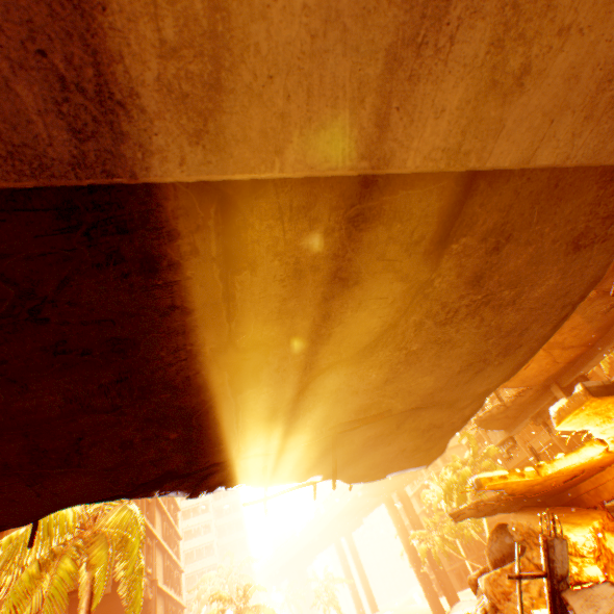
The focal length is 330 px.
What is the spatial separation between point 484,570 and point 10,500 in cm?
1963

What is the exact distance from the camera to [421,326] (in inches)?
71.9

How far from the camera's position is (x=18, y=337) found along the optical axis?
1.13 m

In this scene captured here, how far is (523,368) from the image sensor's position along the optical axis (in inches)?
474

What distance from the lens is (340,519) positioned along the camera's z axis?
6733 cm

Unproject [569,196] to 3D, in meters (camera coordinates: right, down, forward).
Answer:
(1.17, -0.50, 1.49)

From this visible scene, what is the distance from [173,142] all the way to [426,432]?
345 centimetres

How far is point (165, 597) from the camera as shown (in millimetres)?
27823

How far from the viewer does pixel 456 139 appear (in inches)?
29.7

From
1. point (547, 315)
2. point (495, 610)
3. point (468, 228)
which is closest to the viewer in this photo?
point (468, 228)

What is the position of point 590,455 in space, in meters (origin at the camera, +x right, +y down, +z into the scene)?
(8.33, 4.35, 9.93)

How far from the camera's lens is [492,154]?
82 cm

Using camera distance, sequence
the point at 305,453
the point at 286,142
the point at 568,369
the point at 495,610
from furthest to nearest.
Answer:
the point at 568,369
the point at 495,610
the point at 305,453
the point at 286,142

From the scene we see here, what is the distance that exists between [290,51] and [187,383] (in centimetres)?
140

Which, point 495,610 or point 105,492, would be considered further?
point 495,610

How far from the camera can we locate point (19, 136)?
1.64 ft

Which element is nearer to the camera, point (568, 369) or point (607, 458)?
point (607, 458)

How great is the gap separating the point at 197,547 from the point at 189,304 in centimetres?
6554

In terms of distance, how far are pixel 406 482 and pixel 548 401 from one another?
2003 inches

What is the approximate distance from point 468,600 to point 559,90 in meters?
16.1

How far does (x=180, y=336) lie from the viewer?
4.42ft

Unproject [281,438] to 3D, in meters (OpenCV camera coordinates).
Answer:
(-0.17, 0.89, 2.29)

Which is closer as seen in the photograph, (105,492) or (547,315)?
(105,492)
